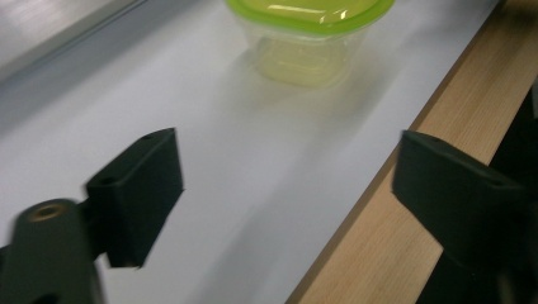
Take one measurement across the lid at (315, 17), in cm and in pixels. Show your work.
Actual size ≈ 7.3 cm
Edges: (244, 17), (380, 17)
Size in the image = 380 - 244 = 136 px
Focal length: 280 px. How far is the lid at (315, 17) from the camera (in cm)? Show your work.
Depth = focal length × actual size / size in the image = 280 × 7.3 / 136 = 15.0 cm
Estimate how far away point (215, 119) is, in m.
0.190
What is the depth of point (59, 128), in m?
0.190
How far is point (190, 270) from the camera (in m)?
0.145
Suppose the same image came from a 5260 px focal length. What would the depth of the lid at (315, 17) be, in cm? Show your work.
Depth = focal length × actual size / size in the image = 5260 × 7.3 / 136 = 282.3 cm
